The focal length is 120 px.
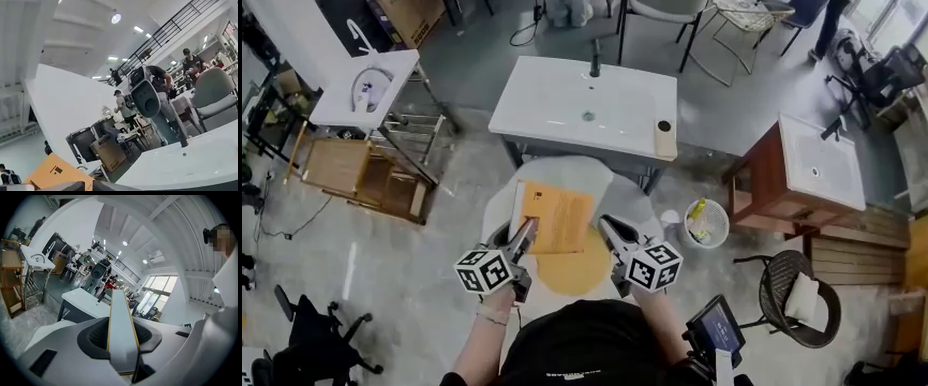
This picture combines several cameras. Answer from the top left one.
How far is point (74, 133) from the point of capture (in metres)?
2.19

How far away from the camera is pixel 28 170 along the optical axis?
104.97 inches

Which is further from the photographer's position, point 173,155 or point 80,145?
point 80,145

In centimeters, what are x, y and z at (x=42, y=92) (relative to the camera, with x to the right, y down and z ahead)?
(-169.8, -11.9, 231.1)

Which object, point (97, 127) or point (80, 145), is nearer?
point (80, 145)

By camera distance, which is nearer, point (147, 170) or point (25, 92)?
point (147, 170)

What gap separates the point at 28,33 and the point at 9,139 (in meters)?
3.85

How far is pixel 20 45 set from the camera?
1.49 m

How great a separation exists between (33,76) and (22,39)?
773 millimetres

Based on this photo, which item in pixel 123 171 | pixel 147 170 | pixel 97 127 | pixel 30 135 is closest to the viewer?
pixel 147 170

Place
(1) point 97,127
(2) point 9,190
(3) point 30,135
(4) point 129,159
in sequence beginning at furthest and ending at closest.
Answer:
(3) point 30,135 > (1) point 97,127 > (4) point 129,159 > (2) point 9,190

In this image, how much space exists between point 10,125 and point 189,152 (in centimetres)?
427.9

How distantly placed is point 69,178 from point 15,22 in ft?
6.56

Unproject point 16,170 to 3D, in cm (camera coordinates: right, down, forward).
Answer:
(-335.6, 241.7, 243.4)

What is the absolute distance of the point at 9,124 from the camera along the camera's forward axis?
257.5cm

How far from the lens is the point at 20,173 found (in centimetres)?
246.7

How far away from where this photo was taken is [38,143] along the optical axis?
3.44 metres

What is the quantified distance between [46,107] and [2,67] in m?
1.19

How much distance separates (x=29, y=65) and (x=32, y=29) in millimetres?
667

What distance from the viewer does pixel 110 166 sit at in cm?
207.0

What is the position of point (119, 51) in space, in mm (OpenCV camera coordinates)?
(98, -2533, 6870)

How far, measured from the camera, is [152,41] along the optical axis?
6.25 m

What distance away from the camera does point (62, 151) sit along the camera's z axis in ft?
6.38
